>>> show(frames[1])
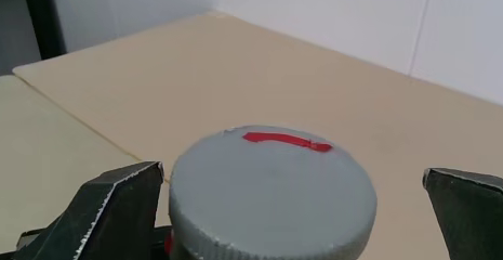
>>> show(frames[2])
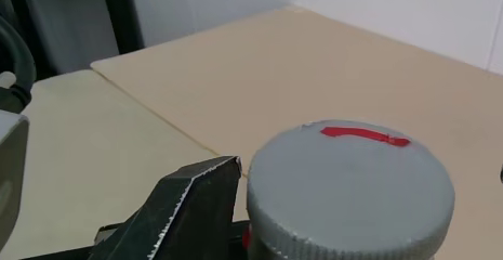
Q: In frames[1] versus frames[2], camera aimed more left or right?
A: Right
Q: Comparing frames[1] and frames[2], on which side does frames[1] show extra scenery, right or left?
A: Right
